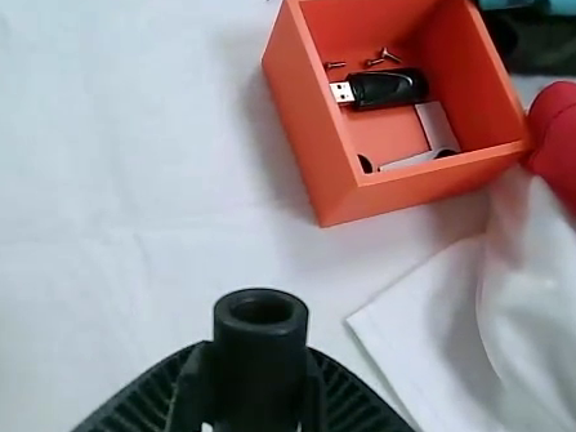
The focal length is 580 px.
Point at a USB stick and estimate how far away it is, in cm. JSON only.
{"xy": [382, 89], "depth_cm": 30.9}
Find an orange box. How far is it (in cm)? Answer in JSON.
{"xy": [392, 183], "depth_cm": 25.8}
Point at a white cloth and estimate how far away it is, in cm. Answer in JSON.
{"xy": [483, 357], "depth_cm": 29.1}
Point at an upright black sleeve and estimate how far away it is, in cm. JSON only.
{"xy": [258, 414], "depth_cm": 13.1}
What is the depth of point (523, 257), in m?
0.271
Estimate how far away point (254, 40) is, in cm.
31.7
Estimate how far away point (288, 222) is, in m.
0.291
